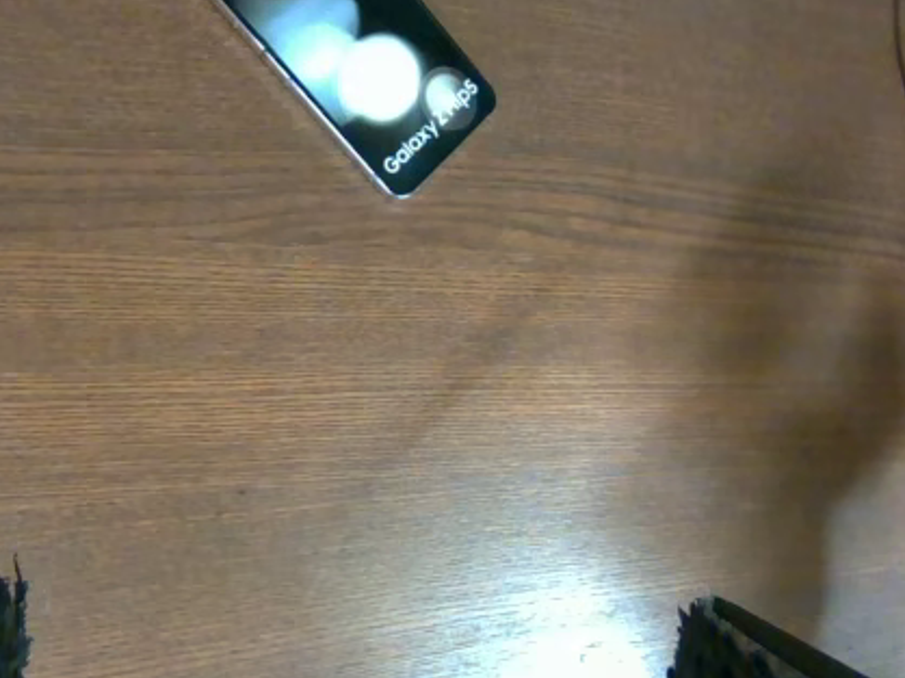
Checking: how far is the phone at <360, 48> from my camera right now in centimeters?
29.6 centimeters.

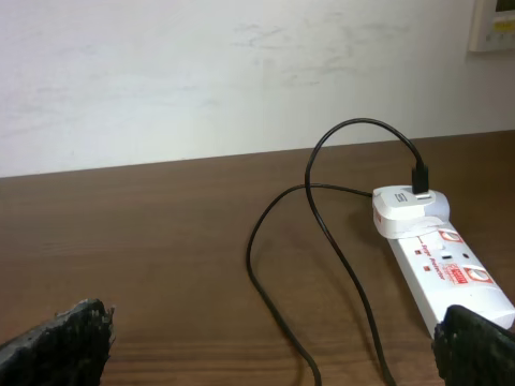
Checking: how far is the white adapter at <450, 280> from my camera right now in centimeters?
29.1 centimeters.

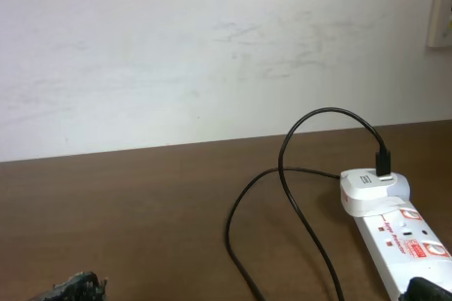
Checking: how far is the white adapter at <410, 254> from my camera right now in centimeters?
29.2 centimeters.

